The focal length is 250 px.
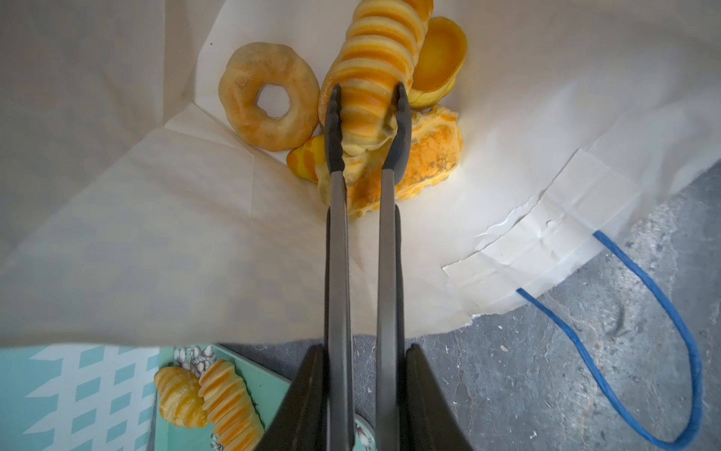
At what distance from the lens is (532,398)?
0.239 meters

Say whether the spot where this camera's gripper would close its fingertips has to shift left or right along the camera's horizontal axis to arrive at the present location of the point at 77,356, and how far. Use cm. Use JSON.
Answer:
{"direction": "left", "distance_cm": 48.7}

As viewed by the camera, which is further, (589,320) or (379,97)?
(589,320)

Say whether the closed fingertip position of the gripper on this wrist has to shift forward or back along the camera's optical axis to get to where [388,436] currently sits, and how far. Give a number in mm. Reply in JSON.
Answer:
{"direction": "back", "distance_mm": 35}

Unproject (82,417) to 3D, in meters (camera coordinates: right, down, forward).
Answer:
(-0.510, 0.335, 0.453)

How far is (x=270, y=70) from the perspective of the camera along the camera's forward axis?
0.227 metres

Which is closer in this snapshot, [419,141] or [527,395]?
[419,141]

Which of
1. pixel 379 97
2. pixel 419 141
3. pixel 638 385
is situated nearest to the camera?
pixel 379 97

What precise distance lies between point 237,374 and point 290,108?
38.6cm

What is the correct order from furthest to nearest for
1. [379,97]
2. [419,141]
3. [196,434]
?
[196,434], [419,141], [379,97]

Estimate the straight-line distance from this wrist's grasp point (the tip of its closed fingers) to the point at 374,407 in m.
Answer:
0.270

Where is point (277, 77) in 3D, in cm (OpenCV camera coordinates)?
(-8.0, -12.0, 23.0)

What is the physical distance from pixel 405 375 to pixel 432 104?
0.186 metres

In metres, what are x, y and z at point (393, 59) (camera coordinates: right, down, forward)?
(0.016, -0.086, 0.146)

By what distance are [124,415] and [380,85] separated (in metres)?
0.767

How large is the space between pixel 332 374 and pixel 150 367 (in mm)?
692

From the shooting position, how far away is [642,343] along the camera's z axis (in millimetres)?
206

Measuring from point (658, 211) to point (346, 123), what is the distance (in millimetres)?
257

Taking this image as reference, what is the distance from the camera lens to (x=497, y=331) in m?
0.251

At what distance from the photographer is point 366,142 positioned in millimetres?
143

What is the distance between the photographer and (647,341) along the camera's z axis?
205 mm

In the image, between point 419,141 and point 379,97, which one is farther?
point 419,141

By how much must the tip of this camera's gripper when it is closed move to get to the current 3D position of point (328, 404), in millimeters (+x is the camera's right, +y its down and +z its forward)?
(-9, -5, -28)

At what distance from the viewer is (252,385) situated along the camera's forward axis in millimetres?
389

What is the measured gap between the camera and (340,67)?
0.149 meters

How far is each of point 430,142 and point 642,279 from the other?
205mm

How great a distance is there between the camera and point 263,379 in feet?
1.245
